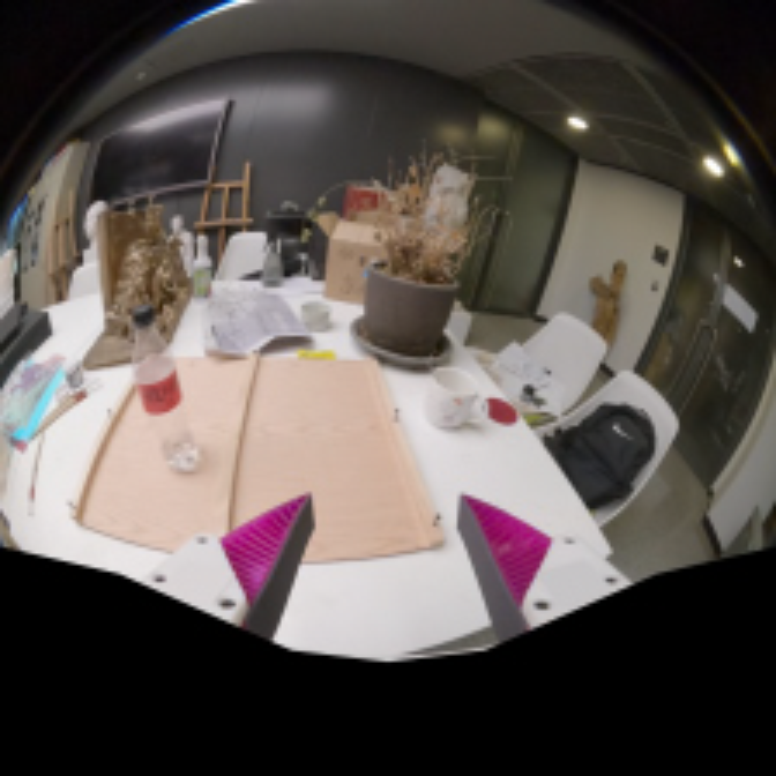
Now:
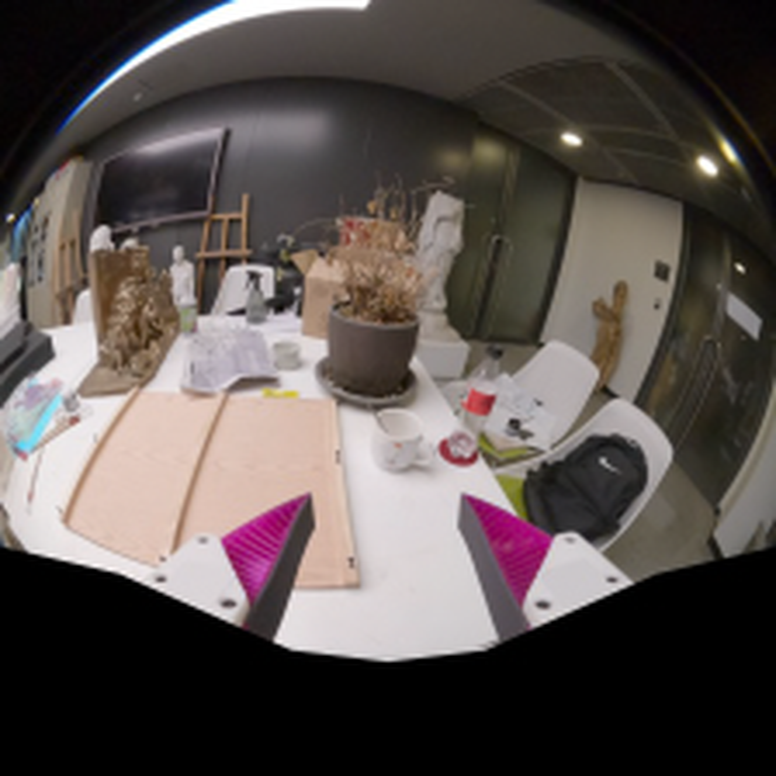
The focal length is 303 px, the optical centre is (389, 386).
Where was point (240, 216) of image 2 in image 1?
[242, 185]
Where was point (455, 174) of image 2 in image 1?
[460, 149]
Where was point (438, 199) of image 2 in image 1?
[445, 171]
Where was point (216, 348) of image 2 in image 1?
[236, 311]
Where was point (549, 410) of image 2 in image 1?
[557, 379]
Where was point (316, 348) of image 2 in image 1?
[342, 310]
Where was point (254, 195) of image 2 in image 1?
[257, 165]
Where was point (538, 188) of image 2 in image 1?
[540, 166]
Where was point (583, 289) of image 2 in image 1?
[581, 266]
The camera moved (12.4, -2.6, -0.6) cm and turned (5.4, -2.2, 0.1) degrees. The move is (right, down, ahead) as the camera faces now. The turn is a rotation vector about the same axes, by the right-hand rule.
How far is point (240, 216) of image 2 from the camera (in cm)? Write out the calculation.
In image 1: (242, 185)
Lens distortion: too large to triangulate
Depth by eye ≈ 200.7 cm
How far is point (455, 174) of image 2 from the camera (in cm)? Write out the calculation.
In image 1: (460, 149)
Lens distortion: too large to triangulate
Depth by eye ≈ 236.3 cm
